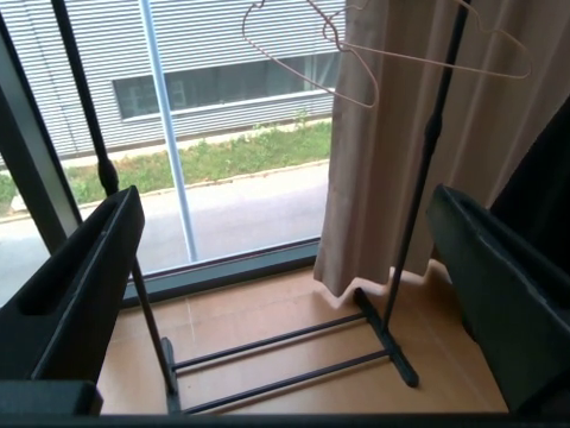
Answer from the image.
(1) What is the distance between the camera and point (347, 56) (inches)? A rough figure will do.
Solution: 39 in
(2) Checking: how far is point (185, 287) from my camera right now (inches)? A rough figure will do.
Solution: 56 in
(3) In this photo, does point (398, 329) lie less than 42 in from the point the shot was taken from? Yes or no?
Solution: no
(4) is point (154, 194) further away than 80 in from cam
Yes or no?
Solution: no
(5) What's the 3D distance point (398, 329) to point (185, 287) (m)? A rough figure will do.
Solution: 0.78 m
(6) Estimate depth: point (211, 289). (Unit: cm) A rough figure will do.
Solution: 149 cm
